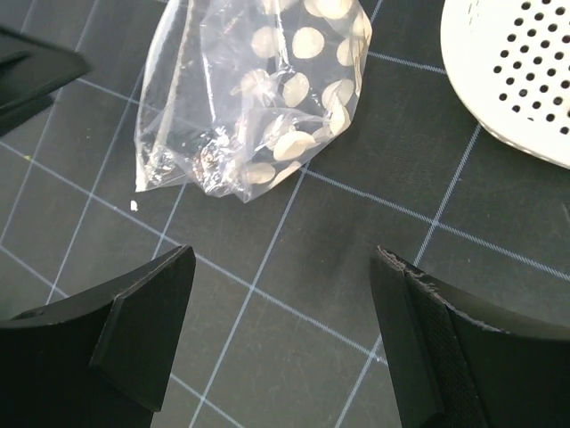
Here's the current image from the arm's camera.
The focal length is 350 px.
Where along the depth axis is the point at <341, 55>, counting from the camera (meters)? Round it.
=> The point at <341, 55> lies at roughly 0.24 meters from the camera.
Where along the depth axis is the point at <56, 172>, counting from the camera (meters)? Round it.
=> The camera is separated from the point at <56, 172> by 0.39 meters.
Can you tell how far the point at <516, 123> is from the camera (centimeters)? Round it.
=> The depth of the point at <516, 123> is 16 centimeters.
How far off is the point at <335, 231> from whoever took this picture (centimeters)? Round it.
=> The point at <335, 231> has a depth from the camera of 28 centimeters.
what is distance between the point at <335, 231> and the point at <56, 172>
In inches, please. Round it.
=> Measured in 3D, the distance from the point at <335, 231> to the point at <56, 172> is 13 inches.
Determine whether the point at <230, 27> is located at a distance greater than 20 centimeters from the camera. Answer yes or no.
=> yes
